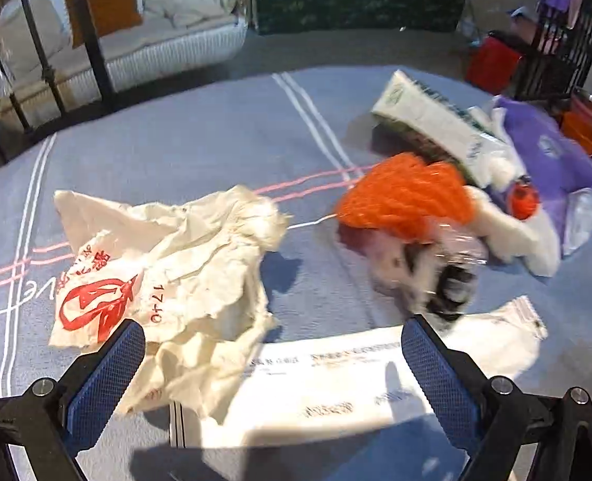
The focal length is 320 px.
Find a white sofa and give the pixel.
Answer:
(155, 52)

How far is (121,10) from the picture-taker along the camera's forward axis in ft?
3.37

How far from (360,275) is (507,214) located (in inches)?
5.86

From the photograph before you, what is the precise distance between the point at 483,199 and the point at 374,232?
0.288 feet

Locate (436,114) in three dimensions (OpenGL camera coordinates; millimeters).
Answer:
(108, 94, -213)

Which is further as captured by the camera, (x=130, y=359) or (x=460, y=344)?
(x=460, y=344)

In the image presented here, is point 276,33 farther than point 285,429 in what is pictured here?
Yes

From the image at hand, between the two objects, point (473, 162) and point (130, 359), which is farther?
point (473, 162)

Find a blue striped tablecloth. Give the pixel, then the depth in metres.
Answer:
(179, 139), 0.276 metres

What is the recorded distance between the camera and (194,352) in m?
0.12

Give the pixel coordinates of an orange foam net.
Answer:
(403, 197)

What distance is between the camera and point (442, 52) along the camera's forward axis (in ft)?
5.70

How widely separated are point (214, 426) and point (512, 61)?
1821mm

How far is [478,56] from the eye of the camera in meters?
1.32

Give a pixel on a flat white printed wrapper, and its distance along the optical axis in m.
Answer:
(376, 379), 0.151 m

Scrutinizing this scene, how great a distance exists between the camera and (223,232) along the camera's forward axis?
146 millimetres

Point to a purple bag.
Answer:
(548,155)

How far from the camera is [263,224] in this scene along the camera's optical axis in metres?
0.15

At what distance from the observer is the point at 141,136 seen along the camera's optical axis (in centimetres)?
28.1

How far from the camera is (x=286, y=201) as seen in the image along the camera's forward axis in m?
0.23

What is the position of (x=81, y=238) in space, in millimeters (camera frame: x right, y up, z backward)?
(-105, 0, -131)

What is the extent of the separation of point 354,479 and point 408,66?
6.103 ft
